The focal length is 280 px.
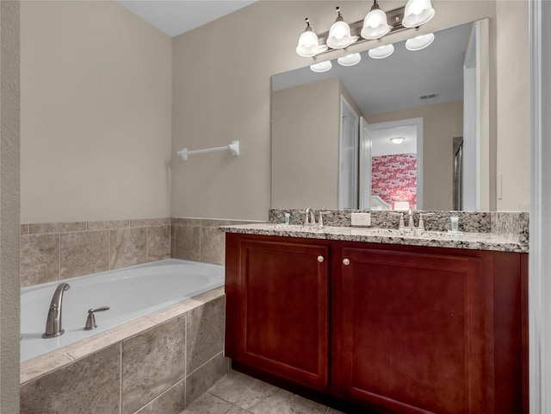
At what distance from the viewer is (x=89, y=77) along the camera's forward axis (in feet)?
6.64

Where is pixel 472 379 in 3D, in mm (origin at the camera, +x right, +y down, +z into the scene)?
(747, 656, 1060)

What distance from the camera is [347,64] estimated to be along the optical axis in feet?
6.10

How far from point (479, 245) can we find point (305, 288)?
763 mm

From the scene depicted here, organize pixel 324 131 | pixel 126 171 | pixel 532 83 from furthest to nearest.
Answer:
pixel 126 171 → pixel 324 131 → pixel 532 83

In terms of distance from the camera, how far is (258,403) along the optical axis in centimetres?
148

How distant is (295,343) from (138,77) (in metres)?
2.38

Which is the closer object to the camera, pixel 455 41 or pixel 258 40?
pixel 455 41

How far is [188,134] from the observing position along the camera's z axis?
257cm

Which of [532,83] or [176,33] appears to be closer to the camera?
[532,83]

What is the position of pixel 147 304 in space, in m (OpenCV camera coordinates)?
(-0.94, 0.72, 2.05)

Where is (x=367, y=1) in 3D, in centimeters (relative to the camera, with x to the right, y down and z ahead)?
(59, -133, 180)

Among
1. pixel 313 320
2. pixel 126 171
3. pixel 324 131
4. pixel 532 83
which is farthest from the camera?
pixel 126 171

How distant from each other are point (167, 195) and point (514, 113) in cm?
253

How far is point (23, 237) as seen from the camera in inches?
67.3

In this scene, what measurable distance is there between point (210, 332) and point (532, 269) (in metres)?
1.46

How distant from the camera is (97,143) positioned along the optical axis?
2.08m

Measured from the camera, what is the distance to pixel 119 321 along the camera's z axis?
50.2 inches

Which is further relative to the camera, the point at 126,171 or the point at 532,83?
the point at 126,171

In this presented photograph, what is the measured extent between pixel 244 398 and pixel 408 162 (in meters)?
1.64

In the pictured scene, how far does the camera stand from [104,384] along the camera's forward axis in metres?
1.07

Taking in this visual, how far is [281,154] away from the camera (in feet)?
6.85

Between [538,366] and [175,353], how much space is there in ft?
4.64
